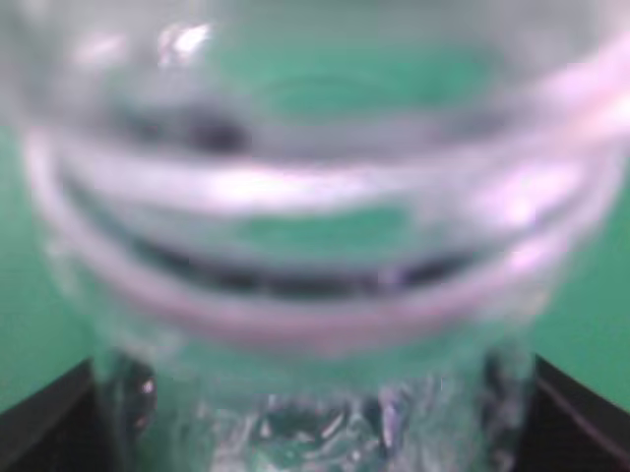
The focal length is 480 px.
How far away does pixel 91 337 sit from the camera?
7.59 inches

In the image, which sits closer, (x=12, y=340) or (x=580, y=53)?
(x=12, y=340)

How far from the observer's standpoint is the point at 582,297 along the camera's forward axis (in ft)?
0.658

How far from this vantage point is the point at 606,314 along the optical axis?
196 mm

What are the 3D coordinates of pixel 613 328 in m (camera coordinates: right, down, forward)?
(0.117, 0.044, 0.193)

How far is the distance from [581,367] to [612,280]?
1.66 inches

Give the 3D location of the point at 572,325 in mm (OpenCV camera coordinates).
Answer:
(102, 43, 194)

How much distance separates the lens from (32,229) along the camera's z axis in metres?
0.221

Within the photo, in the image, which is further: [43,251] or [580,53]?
[580,53]

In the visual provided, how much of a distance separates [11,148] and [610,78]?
13.41 inches

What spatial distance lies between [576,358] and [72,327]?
19.8 cm

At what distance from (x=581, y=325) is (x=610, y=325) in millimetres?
11

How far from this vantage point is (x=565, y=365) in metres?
0.186

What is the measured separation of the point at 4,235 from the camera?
0.721 feet

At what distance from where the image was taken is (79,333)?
19.4 centimetres

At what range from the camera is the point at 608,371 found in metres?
0.184
